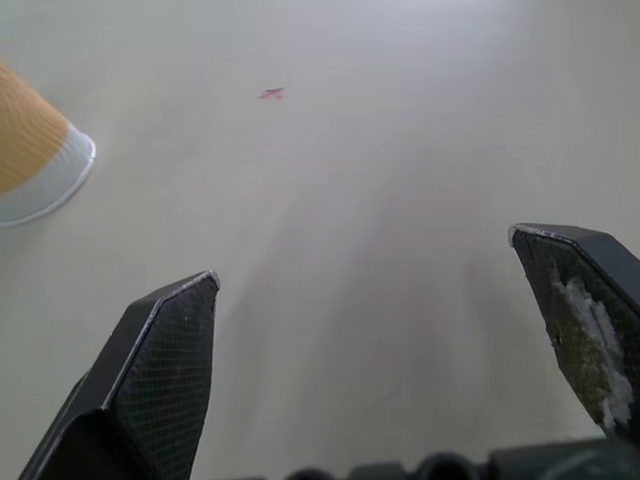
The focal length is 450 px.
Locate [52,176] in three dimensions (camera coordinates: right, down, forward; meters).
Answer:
(-0.127, -0.030, 0.212)

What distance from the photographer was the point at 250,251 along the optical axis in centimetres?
16.3

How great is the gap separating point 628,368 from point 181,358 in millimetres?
71

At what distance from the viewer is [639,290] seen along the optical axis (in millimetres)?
63

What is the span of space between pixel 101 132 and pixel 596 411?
0.781 ft

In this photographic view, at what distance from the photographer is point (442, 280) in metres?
0.14

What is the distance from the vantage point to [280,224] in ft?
0.55

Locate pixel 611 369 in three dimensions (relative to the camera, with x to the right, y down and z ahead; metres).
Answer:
(0.044, 0.020, 0.066)

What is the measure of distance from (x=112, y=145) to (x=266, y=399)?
16.1 cm

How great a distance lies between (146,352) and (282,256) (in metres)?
0.09

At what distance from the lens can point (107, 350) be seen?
6.8 cm

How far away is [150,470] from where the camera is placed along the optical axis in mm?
64

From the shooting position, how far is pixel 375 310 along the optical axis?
140mm

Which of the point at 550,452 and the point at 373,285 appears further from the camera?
the point at 373,285

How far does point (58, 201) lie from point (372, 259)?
14.9 cm

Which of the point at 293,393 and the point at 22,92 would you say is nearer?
the point at 293,393

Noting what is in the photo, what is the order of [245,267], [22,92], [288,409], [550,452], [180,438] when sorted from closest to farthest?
[550,452]
[180,438]
[288,409]
[245,267]
[22,92]

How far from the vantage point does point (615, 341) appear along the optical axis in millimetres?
65

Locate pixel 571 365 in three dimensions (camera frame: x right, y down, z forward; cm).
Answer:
(4.5, 2.2, 7.8)

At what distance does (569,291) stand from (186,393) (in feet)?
0.23

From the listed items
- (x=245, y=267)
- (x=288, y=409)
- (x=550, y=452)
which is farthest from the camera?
(x=245, y=267)

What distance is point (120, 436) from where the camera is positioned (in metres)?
0.06
